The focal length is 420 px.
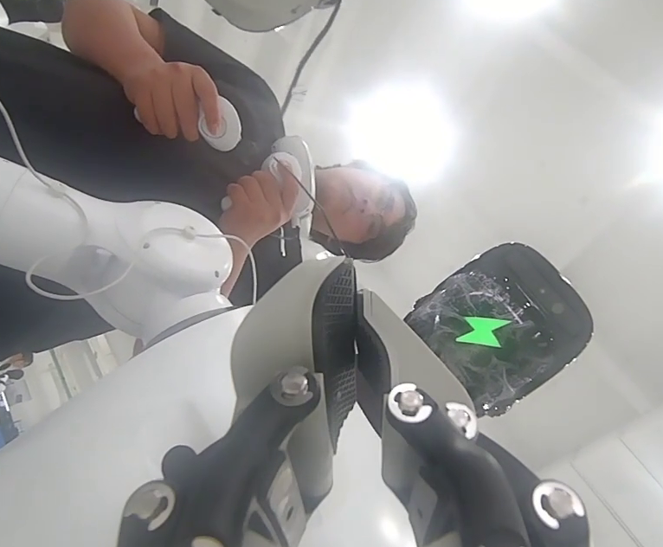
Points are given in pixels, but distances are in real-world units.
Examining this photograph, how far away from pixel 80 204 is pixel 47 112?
1.208 ft

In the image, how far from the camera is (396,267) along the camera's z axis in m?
4.713

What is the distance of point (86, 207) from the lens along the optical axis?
1.373 ft

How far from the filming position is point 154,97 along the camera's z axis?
0.603 meters

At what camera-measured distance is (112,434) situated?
274mm

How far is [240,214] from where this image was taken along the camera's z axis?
2.263 ft

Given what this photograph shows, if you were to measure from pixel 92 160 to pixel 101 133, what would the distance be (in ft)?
0.151

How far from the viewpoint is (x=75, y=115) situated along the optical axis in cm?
67.5

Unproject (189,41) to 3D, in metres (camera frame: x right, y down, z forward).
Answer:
(-0.266, -0.435, 0.807)

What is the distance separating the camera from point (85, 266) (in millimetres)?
421

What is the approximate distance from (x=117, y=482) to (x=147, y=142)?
0.614 metres

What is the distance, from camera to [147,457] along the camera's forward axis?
0.264 m

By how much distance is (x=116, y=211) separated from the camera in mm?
436

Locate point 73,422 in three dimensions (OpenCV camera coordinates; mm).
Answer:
(-177, 102, 283)

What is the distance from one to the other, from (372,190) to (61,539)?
0.803 meters

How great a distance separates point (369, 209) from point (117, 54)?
52.7 centimetres

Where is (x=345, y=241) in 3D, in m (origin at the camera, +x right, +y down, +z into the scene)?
(0.033, -0.073, 0.947)
